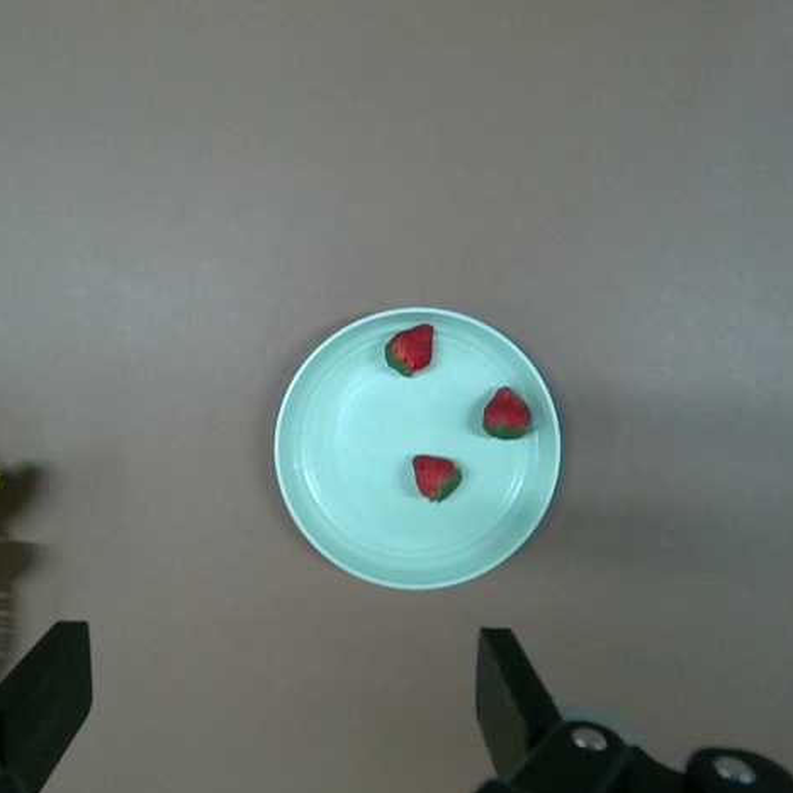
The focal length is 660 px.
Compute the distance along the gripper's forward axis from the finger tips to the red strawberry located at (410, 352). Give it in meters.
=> approx. 0.294 meters
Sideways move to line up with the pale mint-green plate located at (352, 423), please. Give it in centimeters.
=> 2.9 centimeters right
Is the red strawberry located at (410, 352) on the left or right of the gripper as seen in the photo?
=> right
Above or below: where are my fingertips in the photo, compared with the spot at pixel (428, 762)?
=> above
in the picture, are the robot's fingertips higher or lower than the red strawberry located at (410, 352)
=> lower
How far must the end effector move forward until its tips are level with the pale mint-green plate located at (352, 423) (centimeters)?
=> approx. 32.3 centimeters
